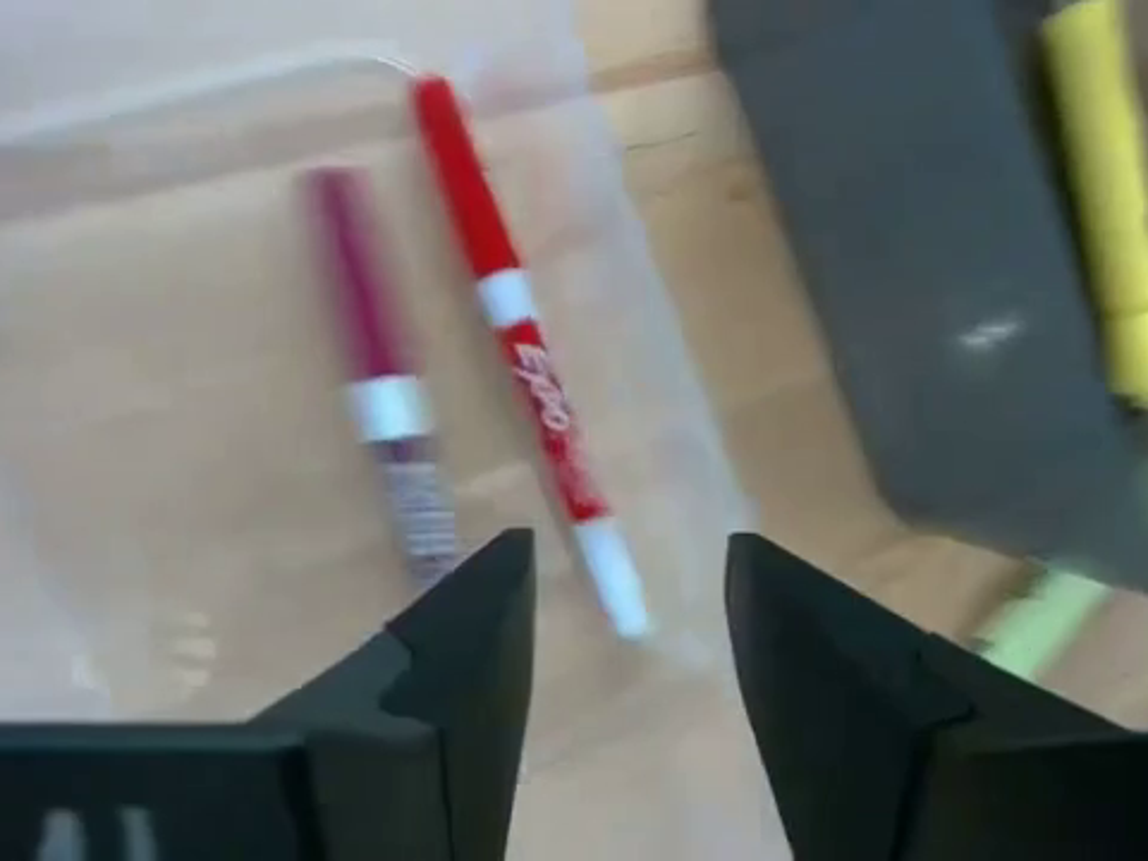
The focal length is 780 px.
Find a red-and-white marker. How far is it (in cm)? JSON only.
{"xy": [450, 147], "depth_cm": 17.4}
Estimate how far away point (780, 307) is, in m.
0.210
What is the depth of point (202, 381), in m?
0.167
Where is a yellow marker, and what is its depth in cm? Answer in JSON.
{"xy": [1087, 68], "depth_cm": 22.3}
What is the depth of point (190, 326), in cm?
16.6
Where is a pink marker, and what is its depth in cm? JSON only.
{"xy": [391, 410], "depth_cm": 17.6}
